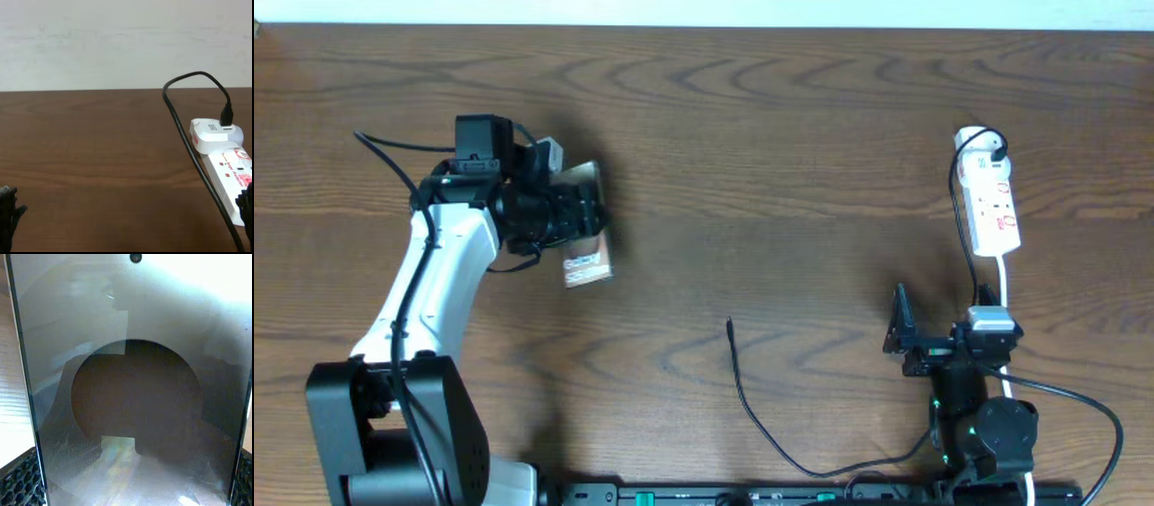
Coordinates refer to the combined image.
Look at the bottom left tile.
How much should the claw move across and up or down to aim at the phone located at [142, 337]? I need it in m. Roughly is fine.
right by 0.00 / up by 0.05
